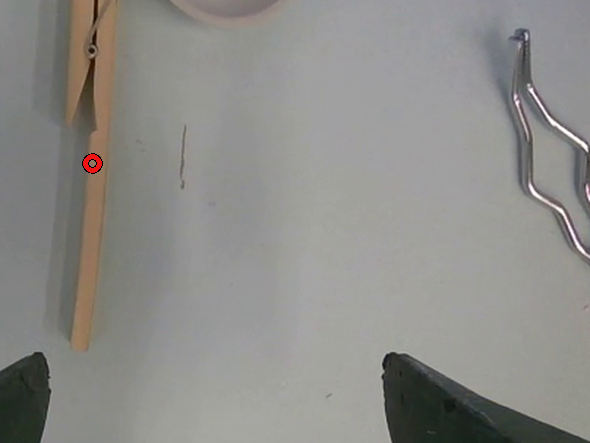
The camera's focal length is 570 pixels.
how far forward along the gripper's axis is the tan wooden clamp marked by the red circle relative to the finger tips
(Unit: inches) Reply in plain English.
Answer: The approach-axis offset between the TCP and the tan wooden clamp marked by the red circle is 4.0 inches.
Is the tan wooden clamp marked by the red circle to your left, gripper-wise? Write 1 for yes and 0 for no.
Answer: 1
